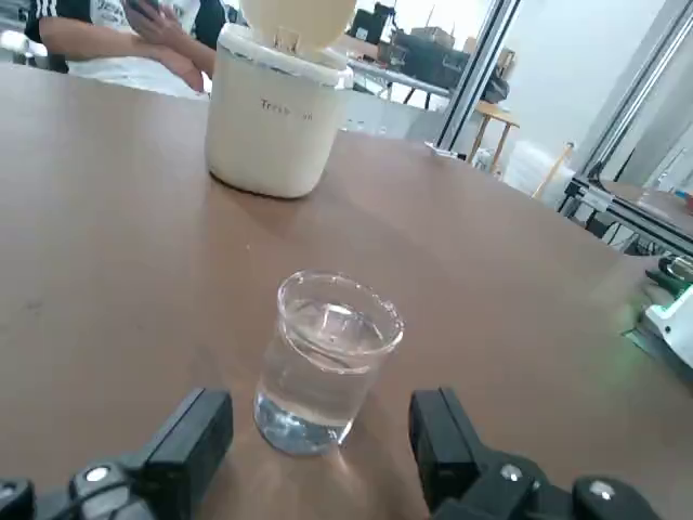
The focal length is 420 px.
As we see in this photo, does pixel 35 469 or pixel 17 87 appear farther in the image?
pixel 17 87

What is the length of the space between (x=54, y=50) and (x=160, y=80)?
263mm

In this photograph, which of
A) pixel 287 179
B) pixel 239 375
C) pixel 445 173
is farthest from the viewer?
pixel 445 173

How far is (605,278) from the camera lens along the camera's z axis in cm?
55.6

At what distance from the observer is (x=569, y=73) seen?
331.3cm

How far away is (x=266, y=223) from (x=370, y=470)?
0.243 meters

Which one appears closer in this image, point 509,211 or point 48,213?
point 48,213

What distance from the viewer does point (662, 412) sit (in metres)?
0.332

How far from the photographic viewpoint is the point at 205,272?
295mm

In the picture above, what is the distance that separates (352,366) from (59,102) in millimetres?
496

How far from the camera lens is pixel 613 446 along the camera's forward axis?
0.278 meters

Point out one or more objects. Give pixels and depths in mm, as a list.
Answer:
- seated person (131, 33): 1072 mm
- measuring cup (326, 363): 171 mm

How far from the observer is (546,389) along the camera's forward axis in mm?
309

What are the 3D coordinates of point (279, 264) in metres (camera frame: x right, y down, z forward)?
(-0.056, 0.000, 0.334)

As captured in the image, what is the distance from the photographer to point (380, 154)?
2.385 ft

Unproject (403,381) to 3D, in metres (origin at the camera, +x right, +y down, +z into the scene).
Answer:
(0.034, 0.075, 0.267)

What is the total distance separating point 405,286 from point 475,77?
660mm

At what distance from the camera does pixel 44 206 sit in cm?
30.0
